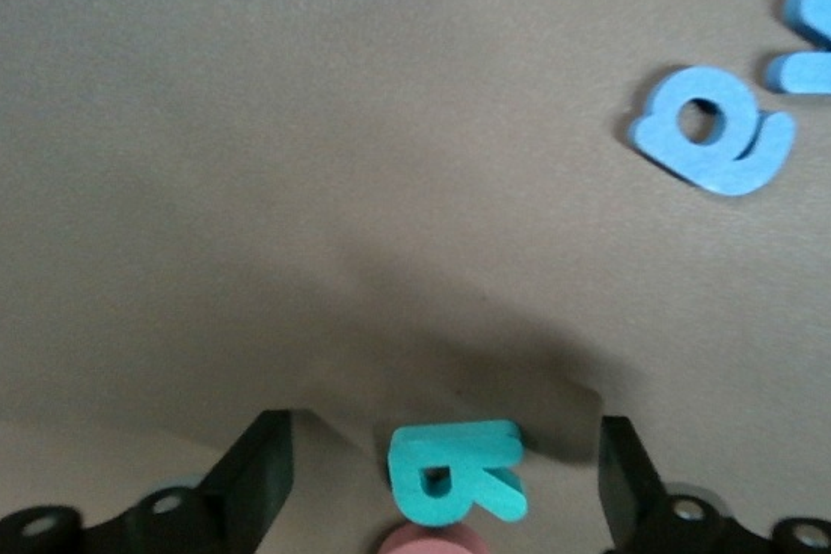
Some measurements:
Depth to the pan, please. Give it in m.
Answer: I don't see the pan anywhere in the frame.
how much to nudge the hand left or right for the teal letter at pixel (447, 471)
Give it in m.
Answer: 0.001m right.
